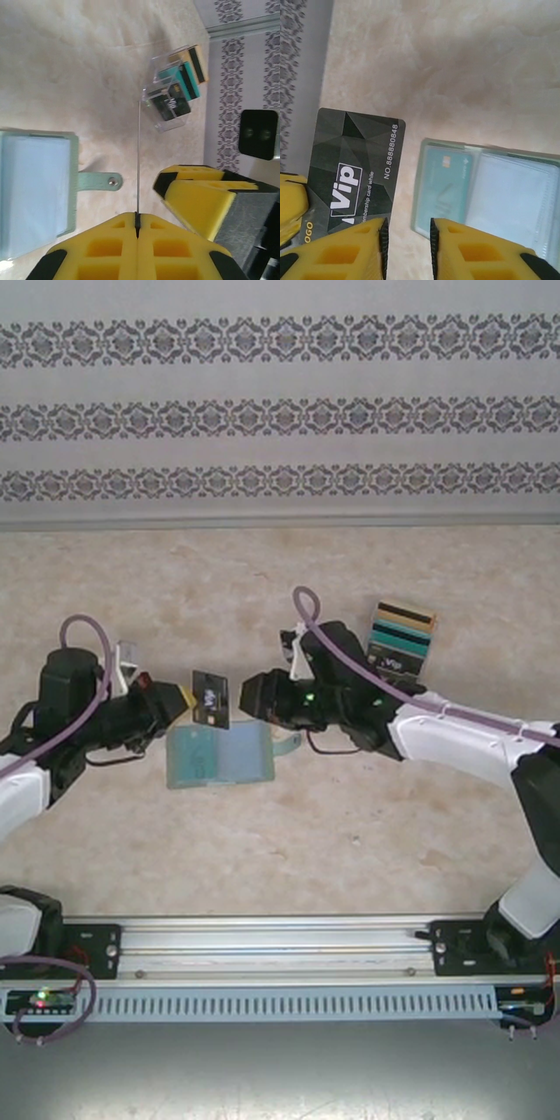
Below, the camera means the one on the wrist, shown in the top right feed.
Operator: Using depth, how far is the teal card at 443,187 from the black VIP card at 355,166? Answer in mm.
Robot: 129mm
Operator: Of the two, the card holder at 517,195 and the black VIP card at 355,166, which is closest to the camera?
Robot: The black VIP card
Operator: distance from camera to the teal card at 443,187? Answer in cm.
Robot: 23cm
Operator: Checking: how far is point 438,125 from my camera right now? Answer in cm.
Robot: 25cm
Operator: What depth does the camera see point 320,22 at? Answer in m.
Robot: 0.57m
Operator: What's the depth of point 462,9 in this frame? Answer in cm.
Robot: 24cm
